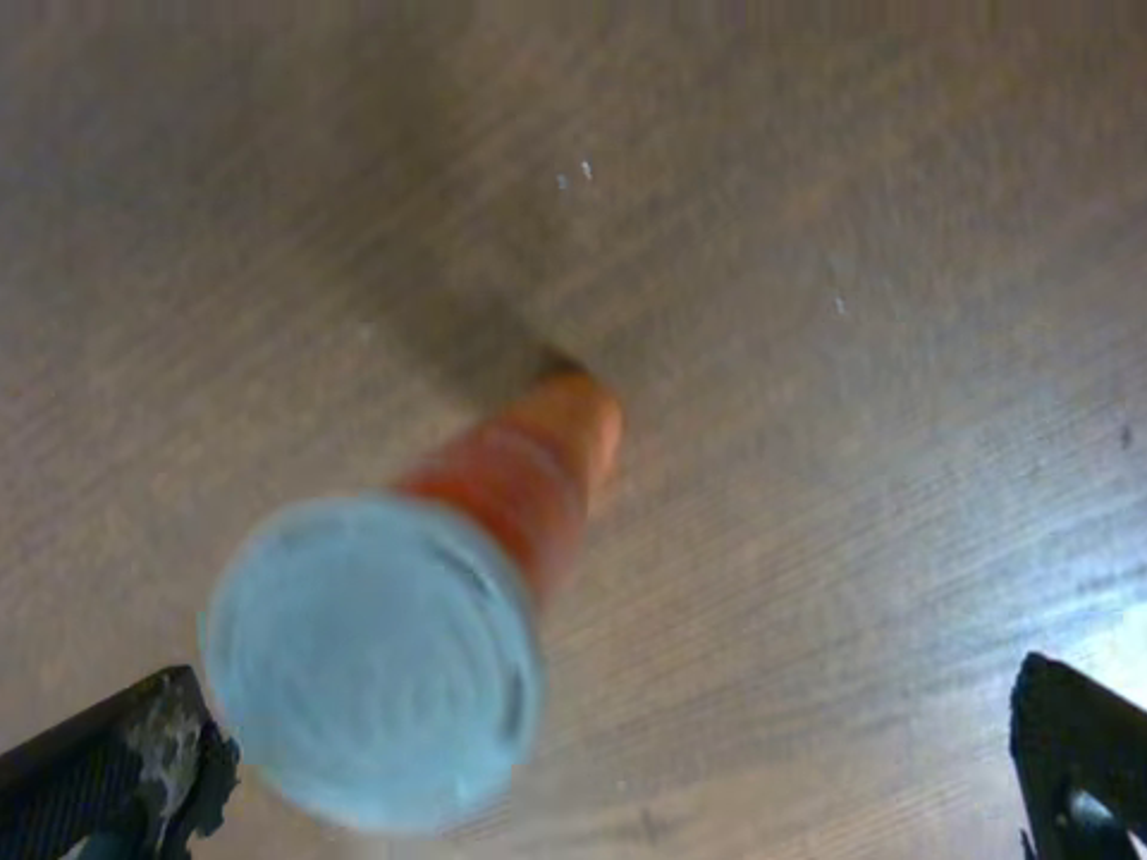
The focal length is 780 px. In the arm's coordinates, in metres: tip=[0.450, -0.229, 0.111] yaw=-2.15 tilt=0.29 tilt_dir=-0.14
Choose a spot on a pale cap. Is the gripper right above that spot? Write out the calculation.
Pale cap: at (383, 655)
Spot straight below the gripper: (638, 486)
Offset right in the image: about -0.016 m
Offset up in the image: about 0.016 m (measured parallel to the ground, though from here the point appears below the landing spot)
Image right, in the arm's axes = (cos(yaw), sin(yaw)) = (cos(-2.15), sin(-2.15)) = (-0.547, -0.837)
Image up, in the arm's axes = (-sin(yaw), cos(yaw)) = (0.837, -0.547)
Move = offset right * image right + offset up * image up = -0.016 * (-0.547, -0.837) + 0.016 * (0.837, -0.547) = (0.022, 0.005) m
Target = tip + move = (0.450, -0.229) + (0.022, 0.005) = (0.472, -0.224) m
Length of the move = sqrt(0.022^2 + 0.005^2) = 0.023 m
Lined up (within 0.02 m)? 0.023 >= 0.02, so no
